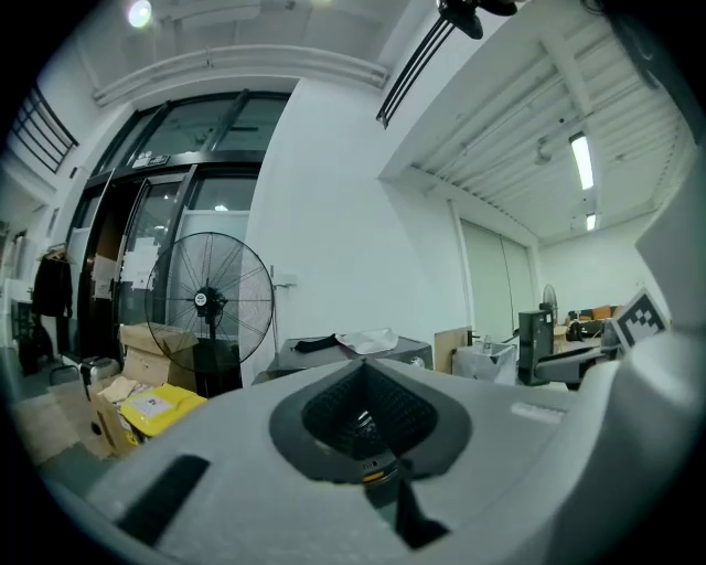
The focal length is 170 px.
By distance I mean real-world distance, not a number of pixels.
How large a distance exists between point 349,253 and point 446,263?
114.9cm

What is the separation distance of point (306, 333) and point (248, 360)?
45.8 cm

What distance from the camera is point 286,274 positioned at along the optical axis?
117.9 centimetres

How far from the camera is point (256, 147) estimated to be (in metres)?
1.58

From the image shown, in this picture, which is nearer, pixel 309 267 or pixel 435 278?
pixel 309 267

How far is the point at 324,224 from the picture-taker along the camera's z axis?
52.94 inches

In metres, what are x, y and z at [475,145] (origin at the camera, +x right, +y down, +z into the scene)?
(1.277, -1.448, 1.259)

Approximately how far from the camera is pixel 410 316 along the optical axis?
148.4 cm

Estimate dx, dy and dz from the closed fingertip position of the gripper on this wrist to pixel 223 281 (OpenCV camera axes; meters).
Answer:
(-0.818, -0.041, 0.745)

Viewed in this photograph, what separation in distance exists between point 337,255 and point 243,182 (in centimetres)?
146.0

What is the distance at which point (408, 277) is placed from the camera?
60.76 inches

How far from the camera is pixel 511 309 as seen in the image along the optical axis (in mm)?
2527

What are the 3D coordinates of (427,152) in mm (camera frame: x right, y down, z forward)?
(780, -1405, 1496)

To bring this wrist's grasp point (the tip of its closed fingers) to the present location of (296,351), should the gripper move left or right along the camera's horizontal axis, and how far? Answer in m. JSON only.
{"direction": "left", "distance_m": 0.258}

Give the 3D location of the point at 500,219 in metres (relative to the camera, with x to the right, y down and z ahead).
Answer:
(2.634, -1.119, 2.401)

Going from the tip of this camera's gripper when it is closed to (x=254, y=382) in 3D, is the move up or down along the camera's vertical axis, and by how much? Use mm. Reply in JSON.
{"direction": "down", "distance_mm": 633}

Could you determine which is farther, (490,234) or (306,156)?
(490,234)

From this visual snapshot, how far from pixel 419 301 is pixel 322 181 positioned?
1.47 meters

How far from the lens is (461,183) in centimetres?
189.8

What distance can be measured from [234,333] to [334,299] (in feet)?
2.59

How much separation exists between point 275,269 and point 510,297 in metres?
3.87

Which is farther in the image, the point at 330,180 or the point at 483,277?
the point at 483,277

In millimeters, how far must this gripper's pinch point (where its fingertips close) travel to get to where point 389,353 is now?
515

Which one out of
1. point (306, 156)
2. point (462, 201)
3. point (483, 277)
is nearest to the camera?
point (306, 156)

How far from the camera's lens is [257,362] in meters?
0.99

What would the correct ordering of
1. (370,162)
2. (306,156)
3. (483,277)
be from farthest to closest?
(483,277) → (370,162) → (306,156)

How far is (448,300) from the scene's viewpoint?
168.3 cm
